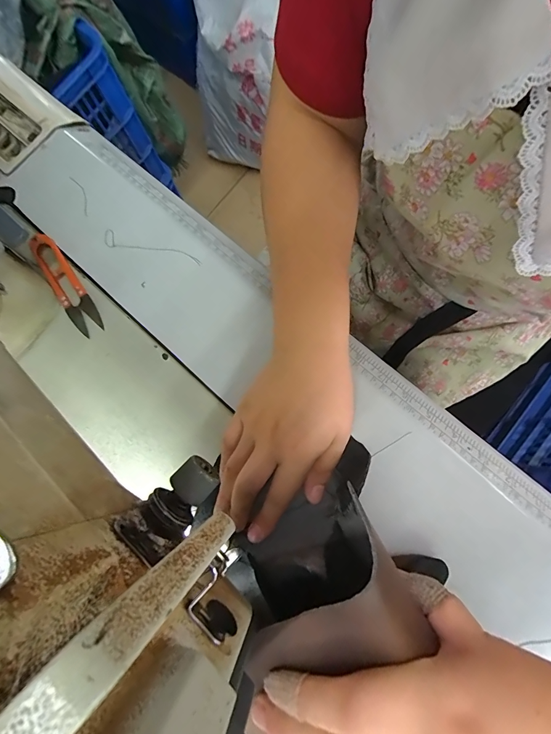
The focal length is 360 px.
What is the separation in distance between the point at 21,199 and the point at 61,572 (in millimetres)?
398

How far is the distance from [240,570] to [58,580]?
209 mm

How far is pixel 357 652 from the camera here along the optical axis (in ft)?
0.523

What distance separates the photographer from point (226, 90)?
92.0 centimetres

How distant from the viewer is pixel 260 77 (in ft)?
2.769

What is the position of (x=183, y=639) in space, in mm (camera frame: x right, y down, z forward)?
(-32, 94, 123)

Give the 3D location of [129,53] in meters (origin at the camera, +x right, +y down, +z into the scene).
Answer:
(-0.276, -0.595, 0.675)

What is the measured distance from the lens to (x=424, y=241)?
0.996ft

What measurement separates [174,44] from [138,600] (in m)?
1.359

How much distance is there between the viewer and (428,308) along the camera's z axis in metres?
0.415

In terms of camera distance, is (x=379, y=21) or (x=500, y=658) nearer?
(x=500, y=658)

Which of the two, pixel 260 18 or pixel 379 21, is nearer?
pixel 379 21

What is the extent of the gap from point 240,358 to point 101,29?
0.681m

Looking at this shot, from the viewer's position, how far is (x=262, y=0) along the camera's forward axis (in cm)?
76.6

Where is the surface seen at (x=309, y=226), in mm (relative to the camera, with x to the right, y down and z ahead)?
(26, -109, 275)

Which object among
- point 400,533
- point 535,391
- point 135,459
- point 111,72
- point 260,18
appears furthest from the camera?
point 260,18

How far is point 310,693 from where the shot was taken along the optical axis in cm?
15.5

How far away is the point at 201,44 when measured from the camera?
96.8 cm

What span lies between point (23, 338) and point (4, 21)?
1.596 feet

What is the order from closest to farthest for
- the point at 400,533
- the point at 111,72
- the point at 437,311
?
the point at 400,533
the point at 437,311
the point at 111,72

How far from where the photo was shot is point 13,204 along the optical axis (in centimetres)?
35.8

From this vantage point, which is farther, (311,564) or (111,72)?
(111,72)

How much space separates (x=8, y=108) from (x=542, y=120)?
0.505 m
